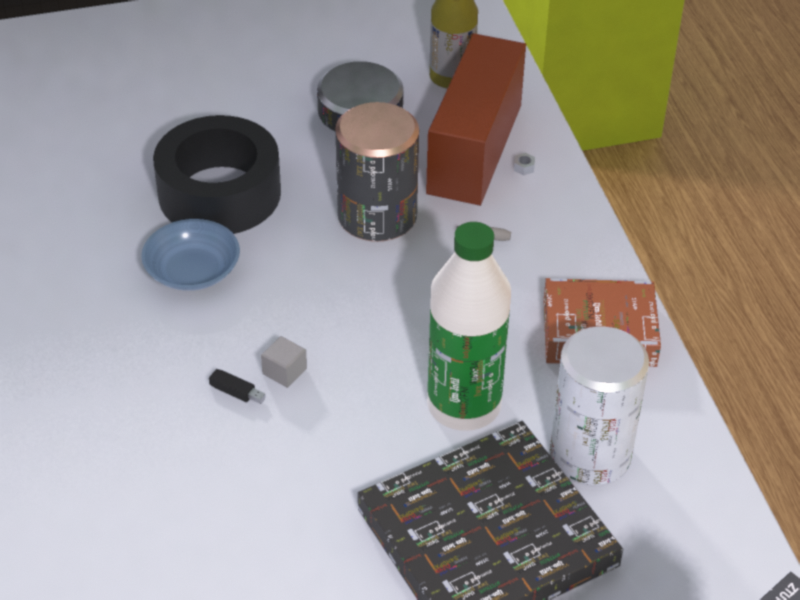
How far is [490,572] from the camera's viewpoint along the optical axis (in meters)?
1.173

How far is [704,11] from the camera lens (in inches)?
120.18

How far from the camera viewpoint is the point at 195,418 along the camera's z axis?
51.36 inches

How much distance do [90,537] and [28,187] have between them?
41.7 centimetres

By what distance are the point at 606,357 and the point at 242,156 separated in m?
0.472

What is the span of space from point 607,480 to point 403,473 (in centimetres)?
16.3

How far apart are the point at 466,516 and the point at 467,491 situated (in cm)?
2.4

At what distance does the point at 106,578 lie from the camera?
119.5cm

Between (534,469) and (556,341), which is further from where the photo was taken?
(556,341)

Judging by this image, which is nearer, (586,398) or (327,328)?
(586,398)

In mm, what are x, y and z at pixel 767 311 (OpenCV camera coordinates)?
(579, 18, 2497)

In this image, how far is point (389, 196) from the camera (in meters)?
1.409

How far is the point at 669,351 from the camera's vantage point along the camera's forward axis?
4.468ft

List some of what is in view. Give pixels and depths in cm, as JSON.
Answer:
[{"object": "box", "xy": [489, 523], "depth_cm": 120.4}]

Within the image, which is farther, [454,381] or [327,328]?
[327,328]

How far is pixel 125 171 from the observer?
1517 mm

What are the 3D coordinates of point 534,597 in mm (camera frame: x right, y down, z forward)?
(99, 220, 1169)

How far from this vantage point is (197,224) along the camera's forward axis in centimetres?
143.8
